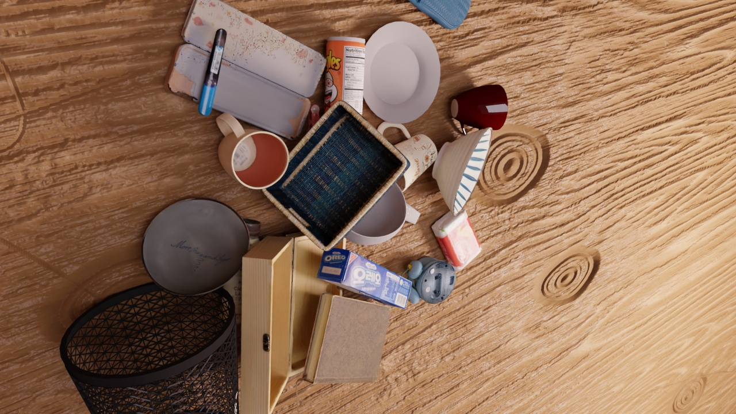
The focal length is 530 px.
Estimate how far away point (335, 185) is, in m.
0.775
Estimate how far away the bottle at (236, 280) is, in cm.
83.7
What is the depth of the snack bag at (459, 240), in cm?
107.9
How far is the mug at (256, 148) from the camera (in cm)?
77.1
